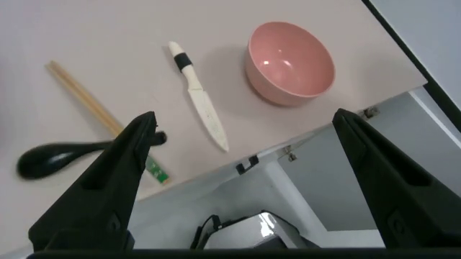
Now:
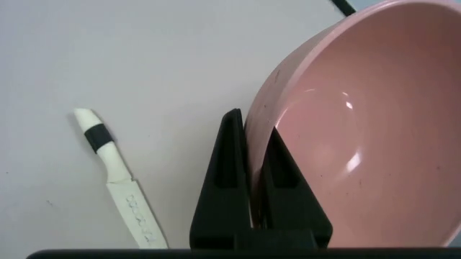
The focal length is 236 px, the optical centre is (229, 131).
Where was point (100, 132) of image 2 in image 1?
[184, 57]
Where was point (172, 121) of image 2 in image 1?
[228, 63]
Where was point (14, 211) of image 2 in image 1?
[134, 95]
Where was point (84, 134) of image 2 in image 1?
[174, 58]
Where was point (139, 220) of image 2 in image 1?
[207, 113]
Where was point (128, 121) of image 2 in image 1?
[200, 58]
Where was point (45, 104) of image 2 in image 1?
[149, 40]
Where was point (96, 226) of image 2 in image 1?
[180, 113]
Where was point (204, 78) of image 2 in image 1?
hidden
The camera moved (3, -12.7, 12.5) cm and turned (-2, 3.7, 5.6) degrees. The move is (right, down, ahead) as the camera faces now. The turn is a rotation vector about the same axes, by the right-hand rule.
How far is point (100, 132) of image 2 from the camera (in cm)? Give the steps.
Same point in image 1: (184, 57)
Lens distortion: small
With the camera's turn undone = (184, 57) rotated by (2, -3.7, -5.6) degrees = (160, 52)
Parallax in y = 52 - 132 = -80 px
Pixels from centre = 52 - 131 = -79 px
Depth = (focal length * move down - pixels from centre * move ahead) / parallax = (236 * (-12.7) - (-79) * 12.5) / (-80) = (-2997.2 - (-987.5)) / (-80) = -2009.7 / (-80) = 25.1 cm
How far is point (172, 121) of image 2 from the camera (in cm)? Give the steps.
Same point in image 1: (228, 63)
Lens distortion: small
With the camera's turn undone = (228, 63) rotated by (2, -3.7, -5.6) degrees = (206, 55)
Parallax in y = 55 - 121 = -66 px
Pixels from centre = 55 - 131 = -76 px
Depth = (focal length * move down - pixels from centre * move ahead) / parallax = (236 * (-12.7) - (-76) * 12.5) / (-66) = (-2997.2 - (-950)) / (-66) = -2047.2 / (-66) = 31.0 cm
